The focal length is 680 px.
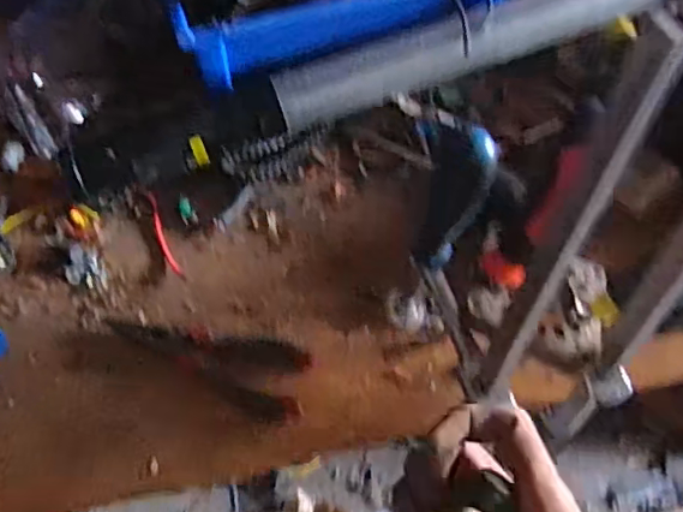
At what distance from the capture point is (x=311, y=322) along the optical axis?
509 millimetres

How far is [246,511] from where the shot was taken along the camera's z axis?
114.7 centimetres

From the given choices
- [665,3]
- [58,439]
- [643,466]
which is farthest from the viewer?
[643,466]

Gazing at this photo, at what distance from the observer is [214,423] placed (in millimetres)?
467

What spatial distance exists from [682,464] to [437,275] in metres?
0.956

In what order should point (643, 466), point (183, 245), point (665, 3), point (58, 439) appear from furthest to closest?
1. point (643, 466)
2. point (665, 3)
3. point (183, 245)
4. point (58, 439)

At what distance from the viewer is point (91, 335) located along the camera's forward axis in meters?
0.495

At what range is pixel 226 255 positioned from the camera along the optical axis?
0.540 m

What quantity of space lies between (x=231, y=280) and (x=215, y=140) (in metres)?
0.123

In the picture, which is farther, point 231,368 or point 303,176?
point 303,176

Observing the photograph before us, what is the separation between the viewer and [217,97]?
55.7cm

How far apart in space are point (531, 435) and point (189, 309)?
0.870ft

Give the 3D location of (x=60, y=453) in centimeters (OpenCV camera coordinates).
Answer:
(-18.8, 13.0, 45.3)

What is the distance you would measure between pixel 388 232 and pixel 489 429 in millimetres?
234

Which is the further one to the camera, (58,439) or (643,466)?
(643,466)

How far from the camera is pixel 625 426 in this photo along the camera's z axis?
4.053ft

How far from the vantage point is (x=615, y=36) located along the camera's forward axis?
0.631 meters

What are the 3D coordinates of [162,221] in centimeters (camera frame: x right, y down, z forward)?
(-14.7, -2.9, 54.2)

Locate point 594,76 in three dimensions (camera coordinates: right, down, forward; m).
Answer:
(0.234, -0.172, 0.656)

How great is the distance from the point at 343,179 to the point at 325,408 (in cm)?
19.7

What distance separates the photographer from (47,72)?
580mm

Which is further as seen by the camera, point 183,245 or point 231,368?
point 183,245

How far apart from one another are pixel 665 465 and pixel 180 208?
3.261ft
